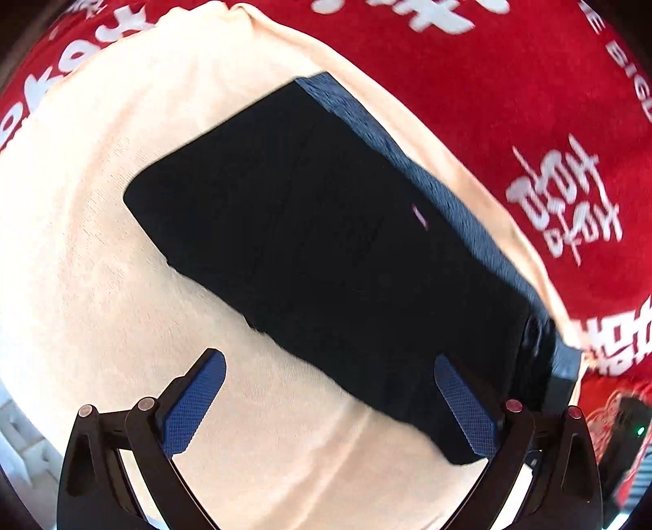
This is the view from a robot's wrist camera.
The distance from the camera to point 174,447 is 0.055 metres.
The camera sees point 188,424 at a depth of 0.069 metres.
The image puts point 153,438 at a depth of 0.047 metres.
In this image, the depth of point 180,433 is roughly 0.062 metres.
